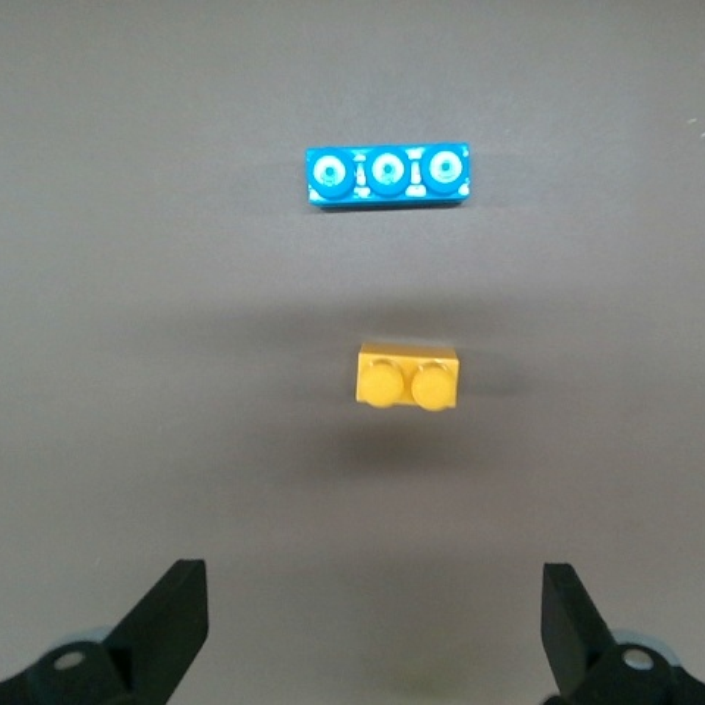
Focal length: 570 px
How far forward of the tool tip is the yellow block near (409, 378), along the tool axis? In cm, please. Tell me briefly.
Answer:
Around 18.8 centimeters to go.
How much should the hand move in the plane normal to the approach direction to point right at the yellow block near (409, 378)? In cm, please. Answer in a sentence.
Answer:
0.8 centimeters to the right and 3.4 centimeters up should do it.
How far ahead, along the approach direction, is the blue brick near (387, 178) from the gripper fingers? In cm, please. Answer in a sentence.
Answer:
The blue brick near (387, 178) is 15.9 centimeters ahead.
The blue brick near (387, 178): does the gripper go up or down in its camera picture to point straight at it? Answer in a sentence.
Answer:
It's up.
